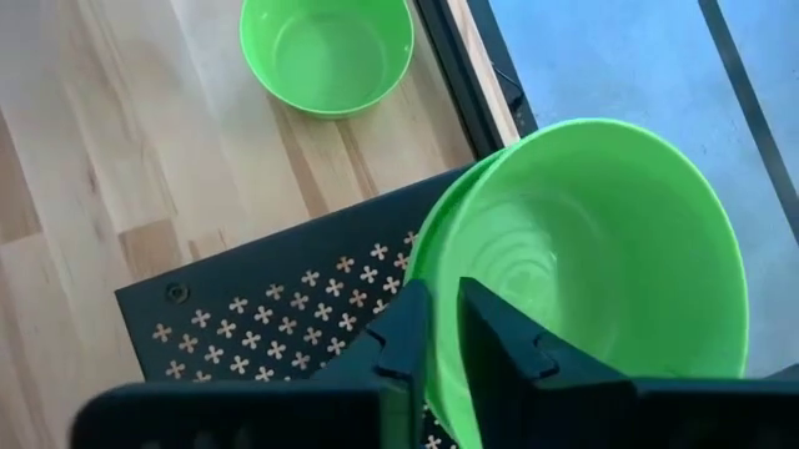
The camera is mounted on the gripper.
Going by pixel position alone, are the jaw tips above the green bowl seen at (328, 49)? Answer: No.
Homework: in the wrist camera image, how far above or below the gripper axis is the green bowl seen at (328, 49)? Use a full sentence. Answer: In the tool frame, the up-or-down offset from the tool line to the green bowl seen at (328, 49) is 7.6 cm up.
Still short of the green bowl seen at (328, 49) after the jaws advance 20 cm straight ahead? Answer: Yes
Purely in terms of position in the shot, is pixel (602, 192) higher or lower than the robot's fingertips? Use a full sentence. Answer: Pixel (602, 192) is higher in the shot.
